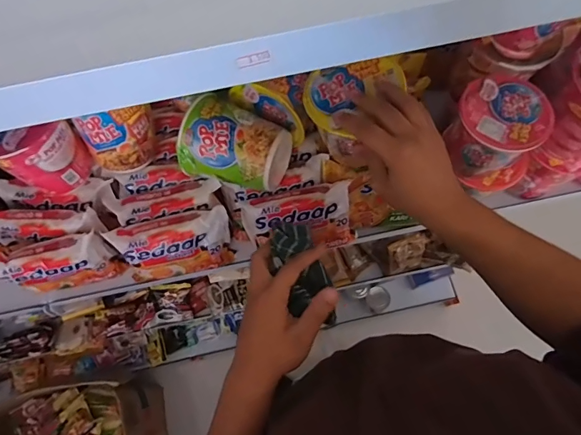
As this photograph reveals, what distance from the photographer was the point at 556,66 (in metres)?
0.56

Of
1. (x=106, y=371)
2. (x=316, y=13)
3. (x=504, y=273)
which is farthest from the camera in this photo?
(x=106, y=371)

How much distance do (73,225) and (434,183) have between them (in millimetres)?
425

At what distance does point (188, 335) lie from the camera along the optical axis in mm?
1284

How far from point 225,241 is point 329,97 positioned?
0.23 metres

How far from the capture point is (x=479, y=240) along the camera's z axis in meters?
0.40

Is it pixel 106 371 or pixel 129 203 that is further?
pixel 106 371

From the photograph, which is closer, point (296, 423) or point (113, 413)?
point (296, 423)

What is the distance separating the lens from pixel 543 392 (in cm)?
28.4

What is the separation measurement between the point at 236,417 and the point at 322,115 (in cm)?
30.9

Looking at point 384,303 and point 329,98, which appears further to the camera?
point 384,303

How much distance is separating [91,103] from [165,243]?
12.06 inches

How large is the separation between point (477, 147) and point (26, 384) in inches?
55.49

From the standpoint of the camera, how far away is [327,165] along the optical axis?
0.54 metres

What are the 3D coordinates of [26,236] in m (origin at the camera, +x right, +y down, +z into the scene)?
(-0.336, 0.025, 0.520)

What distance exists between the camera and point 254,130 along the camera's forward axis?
0.47 meters

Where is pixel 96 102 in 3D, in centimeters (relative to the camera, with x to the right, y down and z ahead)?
(-10.4, -6.1, 22.3)

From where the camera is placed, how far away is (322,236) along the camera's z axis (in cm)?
54.8

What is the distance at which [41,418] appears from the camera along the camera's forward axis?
1.18 metres

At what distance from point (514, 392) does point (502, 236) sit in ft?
0.53

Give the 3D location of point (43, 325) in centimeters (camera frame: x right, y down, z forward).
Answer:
(-56.8, 24.9, 93.1)

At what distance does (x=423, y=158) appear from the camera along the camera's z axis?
39.3cm

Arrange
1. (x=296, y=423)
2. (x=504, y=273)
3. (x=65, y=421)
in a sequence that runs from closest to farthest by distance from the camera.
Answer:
(x=296, y=423)
(x=504, y=273)
(x=65, y=421)
